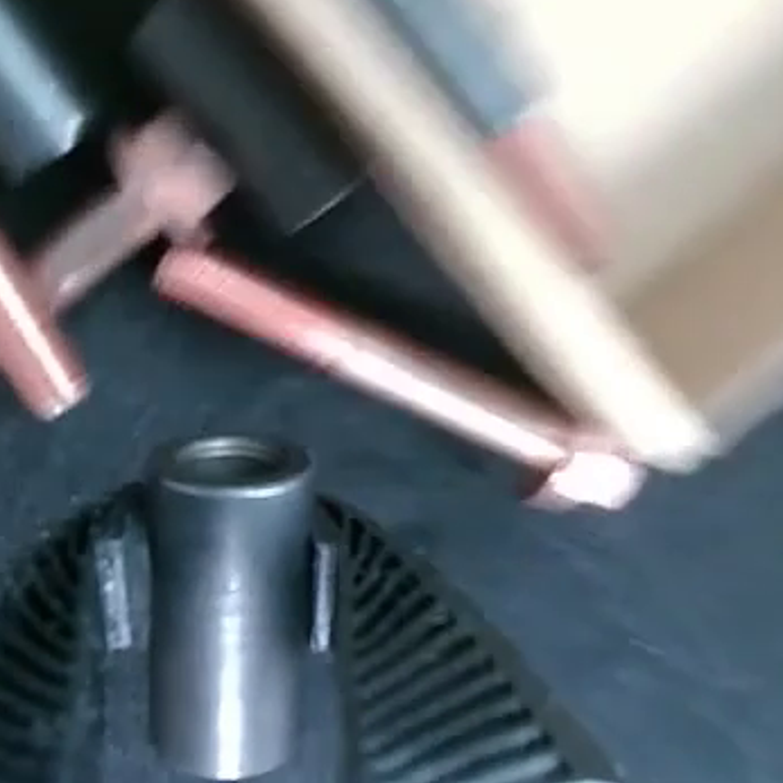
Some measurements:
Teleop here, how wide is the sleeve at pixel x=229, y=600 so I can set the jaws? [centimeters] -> 1.9 centimeters
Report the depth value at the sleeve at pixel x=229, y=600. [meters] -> 0.119 meters
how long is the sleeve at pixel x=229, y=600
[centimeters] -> 4.1 centimeters
